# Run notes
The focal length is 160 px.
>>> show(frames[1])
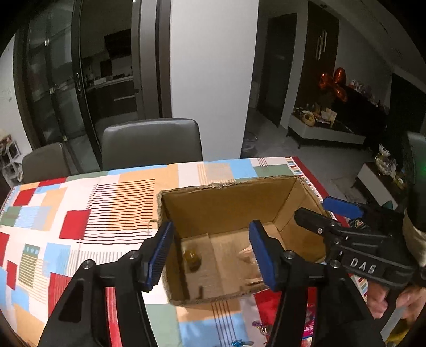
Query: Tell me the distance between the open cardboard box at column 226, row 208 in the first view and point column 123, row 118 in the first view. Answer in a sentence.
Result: The distance is about 3098 millimeters.
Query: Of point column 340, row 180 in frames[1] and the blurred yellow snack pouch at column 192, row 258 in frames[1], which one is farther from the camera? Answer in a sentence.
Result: Point column 340, row 180 in frames[1] is more distant.
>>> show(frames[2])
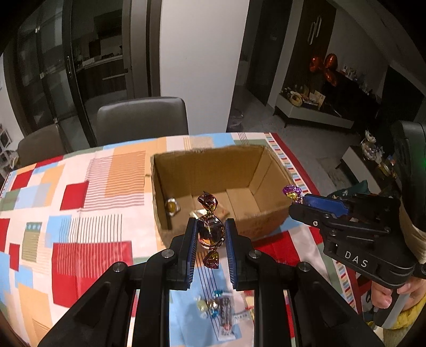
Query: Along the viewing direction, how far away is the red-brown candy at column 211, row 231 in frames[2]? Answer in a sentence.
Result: It's about 117 millimeters away.
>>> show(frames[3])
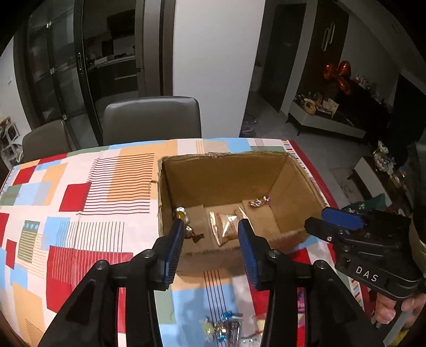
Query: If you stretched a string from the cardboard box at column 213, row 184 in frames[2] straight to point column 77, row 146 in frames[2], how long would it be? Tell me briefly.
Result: About 1879 millimeters, straight-line.
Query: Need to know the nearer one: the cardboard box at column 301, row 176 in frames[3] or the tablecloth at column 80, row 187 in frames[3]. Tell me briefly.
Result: Looks like the cardboard box.
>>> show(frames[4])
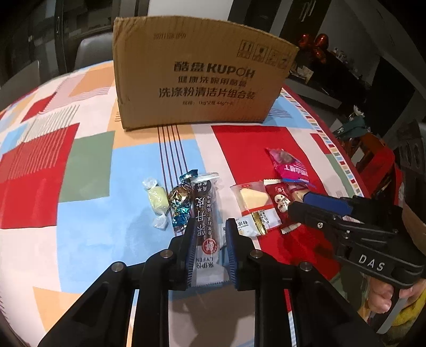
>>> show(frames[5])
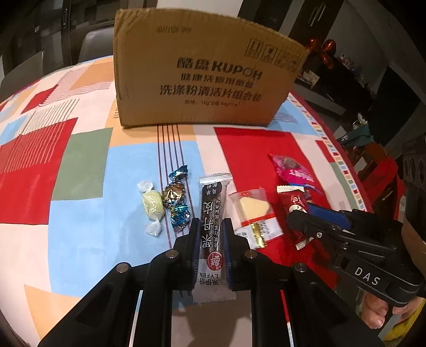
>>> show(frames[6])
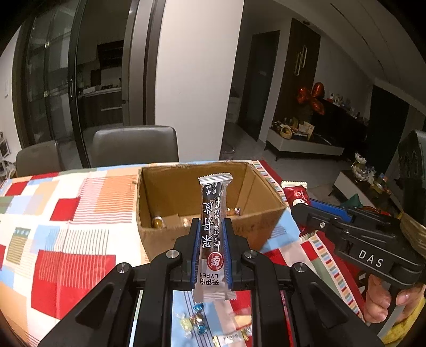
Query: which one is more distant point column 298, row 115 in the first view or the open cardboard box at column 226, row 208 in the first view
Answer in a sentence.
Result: Point column 298, row 115 in the first view is farther.
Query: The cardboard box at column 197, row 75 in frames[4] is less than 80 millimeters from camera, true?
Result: No
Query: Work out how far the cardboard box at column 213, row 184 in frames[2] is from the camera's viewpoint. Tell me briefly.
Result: About 384 millimeters from the camera.
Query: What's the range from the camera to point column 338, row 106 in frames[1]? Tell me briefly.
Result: About 1890 millimeters.
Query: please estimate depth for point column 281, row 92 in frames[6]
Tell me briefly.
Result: 2018 millimeters.
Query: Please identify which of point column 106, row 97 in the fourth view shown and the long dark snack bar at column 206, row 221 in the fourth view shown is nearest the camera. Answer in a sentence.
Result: The long dark snack bar at column 206, row 221 in the fourth view shown sits closer.
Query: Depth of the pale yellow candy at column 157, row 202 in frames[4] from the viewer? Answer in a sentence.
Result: It's roughly 149 millimeters from the lens.
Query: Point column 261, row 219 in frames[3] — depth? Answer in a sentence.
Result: The camera is 347 millimeters from point column 261, row 219 in frames[3].
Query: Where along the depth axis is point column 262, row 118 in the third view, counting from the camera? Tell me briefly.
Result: 2204 millimeters from the camera.
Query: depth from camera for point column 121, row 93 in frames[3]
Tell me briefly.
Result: Roughly 2508 millimeters.
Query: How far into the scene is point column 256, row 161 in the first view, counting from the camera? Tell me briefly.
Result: Roughly 539 millimeters from the viewpoint.
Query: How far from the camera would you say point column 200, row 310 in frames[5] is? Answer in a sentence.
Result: It's 108 millimeters away.
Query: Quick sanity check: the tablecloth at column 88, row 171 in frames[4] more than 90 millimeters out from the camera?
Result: Yes
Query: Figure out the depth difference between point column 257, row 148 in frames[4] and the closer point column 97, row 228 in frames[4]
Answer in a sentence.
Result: It's 104 millimeters deeper.
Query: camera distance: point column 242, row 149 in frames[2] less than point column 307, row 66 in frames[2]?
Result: Yes
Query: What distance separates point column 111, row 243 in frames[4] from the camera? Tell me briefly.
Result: Approximately 126 millimeters.
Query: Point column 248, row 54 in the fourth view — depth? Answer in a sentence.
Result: I'd estimate 149 millimeters.
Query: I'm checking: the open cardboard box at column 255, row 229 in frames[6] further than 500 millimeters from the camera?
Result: No
